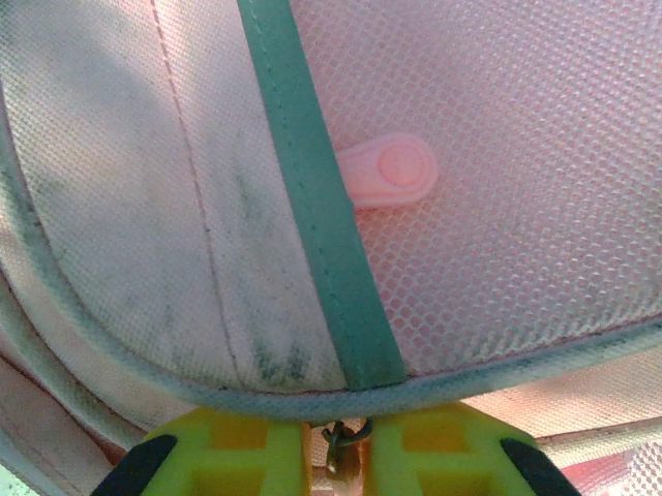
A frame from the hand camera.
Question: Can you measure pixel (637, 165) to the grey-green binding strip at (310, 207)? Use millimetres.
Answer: around 67 mm

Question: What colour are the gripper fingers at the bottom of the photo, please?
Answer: The gripper fingers are mostly yellow-green with dark parts on the outer sides.

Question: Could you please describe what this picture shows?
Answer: It is a close-up of a pale pink fabric item, which looks like a bag, with a mesh panel, green trim and some dark smudges, and two gripper fingers at the bottom edge.

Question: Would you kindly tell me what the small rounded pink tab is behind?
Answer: The mesh panel

